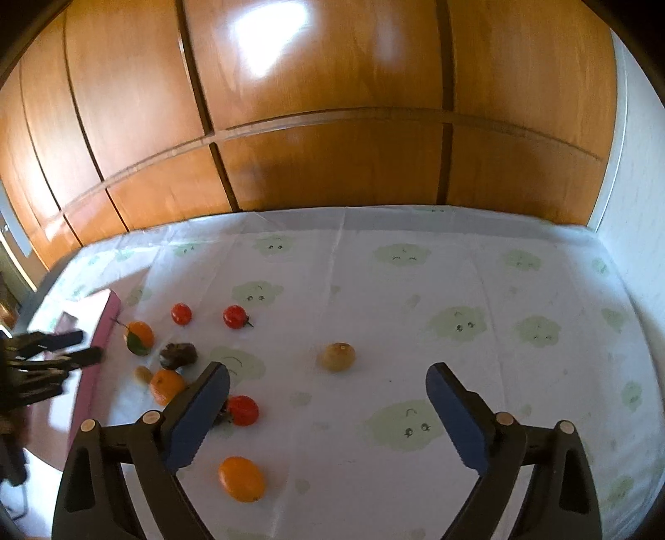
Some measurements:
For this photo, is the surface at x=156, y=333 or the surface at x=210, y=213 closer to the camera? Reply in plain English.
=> Between the surface at x=156, y=333 and the surface at x=210, y=213, the one closer to the camera is the surface at x=156, y=333.
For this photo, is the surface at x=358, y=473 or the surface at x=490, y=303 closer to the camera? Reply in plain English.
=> Between the surface at x=358, y=473 and the surface at x=490, y=303, the one closer to the camera is the surface at x=358, y=473.
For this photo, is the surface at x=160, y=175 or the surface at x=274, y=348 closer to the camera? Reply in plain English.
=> Between the surface at x=160, y=175 and the surface at x=274, y=348, the one closer to the camera is the surface at x=274, y=348.
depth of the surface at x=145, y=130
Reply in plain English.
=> Relative to the camera, the surface at x=145, y=130 sits at a depth of 12.9 in.
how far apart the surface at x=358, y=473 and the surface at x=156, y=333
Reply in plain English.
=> distance from the surface at x=358, y=473 to the surface at x=156, y=333 is roughly 11.1 in
